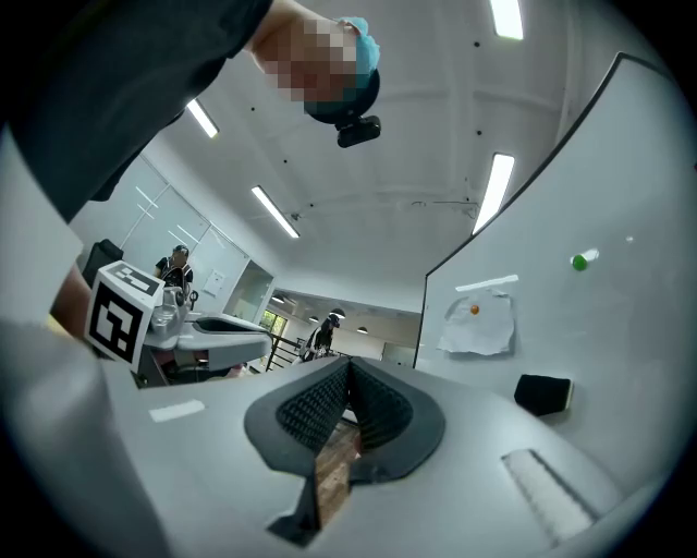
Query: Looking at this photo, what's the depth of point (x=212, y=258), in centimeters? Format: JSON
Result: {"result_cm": 264}
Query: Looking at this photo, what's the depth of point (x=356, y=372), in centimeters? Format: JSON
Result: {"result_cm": 9}
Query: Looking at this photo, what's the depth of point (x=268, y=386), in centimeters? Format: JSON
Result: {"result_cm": 6}
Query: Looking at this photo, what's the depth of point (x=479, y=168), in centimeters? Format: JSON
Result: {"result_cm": 168}
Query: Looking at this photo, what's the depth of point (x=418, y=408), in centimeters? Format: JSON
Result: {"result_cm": 5}
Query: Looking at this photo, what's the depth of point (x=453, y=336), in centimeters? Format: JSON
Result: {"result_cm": 50}
